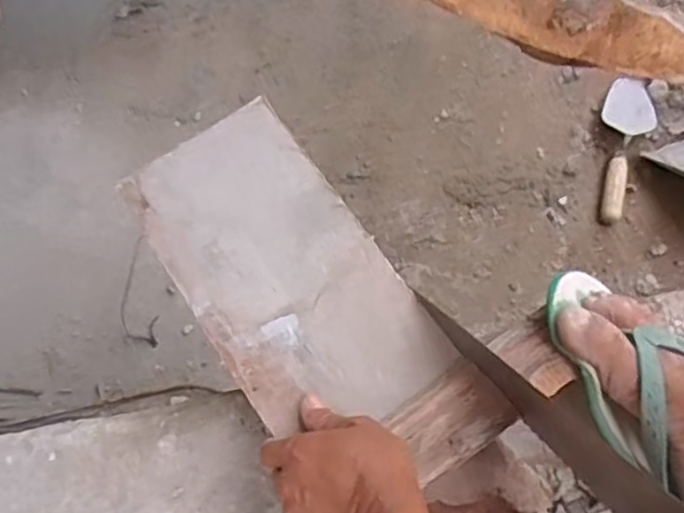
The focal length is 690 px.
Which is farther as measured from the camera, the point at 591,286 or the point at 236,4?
the point at 236,4

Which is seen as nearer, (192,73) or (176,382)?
(176,382)

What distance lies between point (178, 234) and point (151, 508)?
219mm

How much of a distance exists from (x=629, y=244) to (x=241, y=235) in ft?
2.499

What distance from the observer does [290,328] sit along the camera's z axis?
533 mm

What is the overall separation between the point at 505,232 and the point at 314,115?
369 mm

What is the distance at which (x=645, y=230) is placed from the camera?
43.33 inches

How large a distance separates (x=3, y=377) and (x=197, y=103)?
0.525 meters

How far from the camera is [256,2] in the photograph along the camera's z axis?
3.955 ft

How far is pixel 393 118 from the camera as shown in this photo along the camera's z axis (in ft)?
3.830

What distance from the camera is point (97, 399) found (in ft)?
3.362

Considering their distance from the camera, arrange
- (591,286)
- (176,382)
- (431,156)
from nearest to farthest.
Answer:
(591,286) < (176,382) < (431,156)

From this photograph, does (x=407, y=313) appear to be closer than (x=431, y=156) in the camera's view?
Yes

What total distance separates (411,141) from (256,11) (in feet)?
1.163

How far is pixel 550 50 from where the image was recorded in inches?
21.28

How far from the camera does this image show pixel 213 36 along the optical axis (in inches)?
46.74

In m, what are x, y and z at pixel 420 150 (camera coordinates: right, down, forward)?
(0.131, -0.176, 1.151)

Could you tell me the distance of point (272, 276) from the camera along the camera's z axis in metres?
0.544

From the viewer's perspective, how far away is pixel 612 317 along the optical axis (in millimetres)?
499

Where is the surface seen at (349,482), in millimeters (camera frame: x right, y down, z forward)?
(5, 145, 443)

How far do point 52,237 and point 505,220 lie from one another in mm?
722

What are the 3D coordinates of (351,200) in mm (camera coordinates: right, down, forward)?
(15, -91, 1122)

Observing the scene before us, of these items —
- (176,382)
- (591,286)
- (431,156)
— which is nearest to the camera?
(591,286)
